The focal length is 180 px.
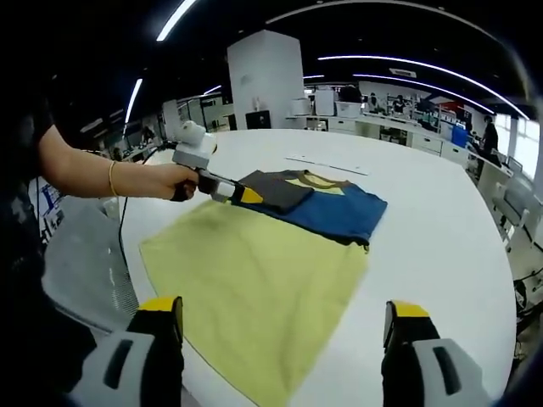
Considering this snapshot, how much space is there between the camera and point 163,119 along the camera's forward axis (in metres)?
4.445

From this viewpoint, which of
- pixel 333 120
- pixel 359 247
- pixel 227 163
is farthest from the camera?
pixel 333 120

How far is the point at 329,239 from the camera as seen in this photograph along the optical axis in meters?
0.267

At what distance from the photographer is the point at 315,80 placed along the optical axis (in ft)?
15.946

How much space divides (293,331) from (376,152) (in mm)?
739

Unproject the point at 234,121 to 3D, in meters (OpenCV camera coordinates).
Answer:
(-0.905, -1.926, 3.104)

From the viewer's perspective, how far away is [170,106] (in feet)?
14.407

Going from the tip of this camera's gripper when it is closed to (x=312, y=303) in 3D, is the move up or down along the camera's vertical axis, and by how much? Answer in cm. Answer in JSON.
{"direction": "down", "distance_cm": 4.1}

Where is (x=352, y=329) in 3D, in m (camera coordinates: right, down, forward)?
(0.076, 0.117, 0.151)

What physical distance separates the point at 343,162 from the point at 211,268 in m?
0.501

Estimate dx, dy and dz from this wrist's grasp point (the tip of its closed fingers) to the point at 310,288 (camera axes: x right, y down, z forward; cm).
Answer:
(2.4, 2.9, 7.3)

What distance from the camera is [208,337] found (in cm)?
15.5

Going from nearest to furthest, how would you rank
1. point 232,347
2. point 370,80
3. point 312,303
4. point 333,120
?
point 232,347 < point 312,303 < point 333,120 < point 370,80

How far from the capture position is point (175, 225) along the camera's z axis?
0.338m

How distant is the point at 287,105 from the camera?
2.602 meters

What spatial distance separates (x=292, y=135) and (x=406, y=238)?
0.927 metres

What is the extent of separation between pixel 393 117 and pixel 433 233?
16.950ft

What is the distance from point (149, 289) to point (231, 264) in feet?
0.474

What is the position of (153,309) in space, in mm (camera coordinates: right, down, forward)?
(-70, 50, 70)

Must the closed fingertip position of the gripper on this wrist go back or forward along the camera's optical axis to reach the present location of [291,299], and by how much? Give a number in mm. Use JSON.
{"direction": "forward", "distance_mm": 63}

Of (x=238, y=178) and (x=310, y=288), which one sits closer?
(x=310, y=288)

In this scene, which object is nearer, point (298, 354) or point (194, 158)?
point (298, 354)

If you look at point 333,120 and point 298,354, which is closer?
point 298,354

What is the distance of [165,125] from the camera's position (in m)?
4.550

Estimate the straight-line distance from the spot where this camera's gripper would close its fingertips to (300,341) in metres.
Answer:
0.072

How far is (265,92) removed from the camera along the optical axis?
234.6 centimetres

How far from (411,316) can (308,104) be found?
111.04 inches
